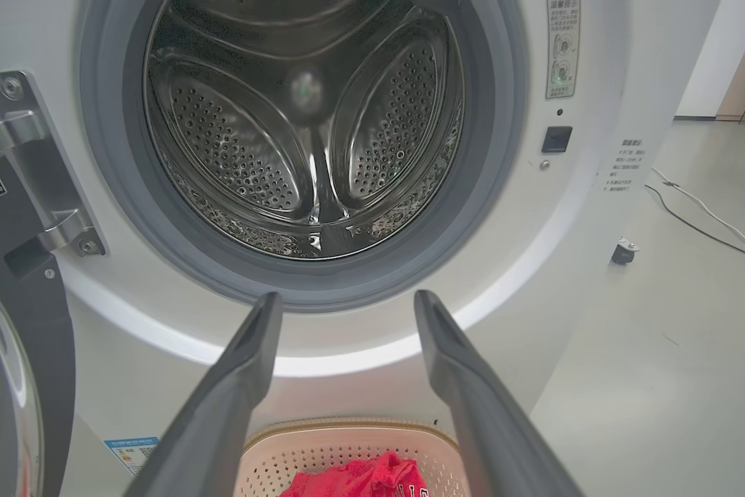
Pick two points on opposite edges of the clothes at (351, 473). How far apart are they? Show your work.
Actual size: about 12.3 cm
Edges: (296, 473), (420, 473)
Size in pixels = 420 - 296 = 124 px
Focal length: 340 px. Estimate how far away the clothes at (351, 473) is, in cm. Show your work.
Distance = focal length * actual size / size in pixels = 340 * 12.3 / 124 = 33.7 cm
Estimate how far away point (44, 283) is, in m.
0.208
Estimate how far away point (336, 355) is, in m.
0.291
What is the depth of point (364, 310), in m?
0.278
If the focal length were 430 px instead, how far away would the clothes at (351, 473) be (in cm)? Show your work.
Distance = focal length * actual size / size in pixels = 430 * 12.3 / 124 = 42.7 cm
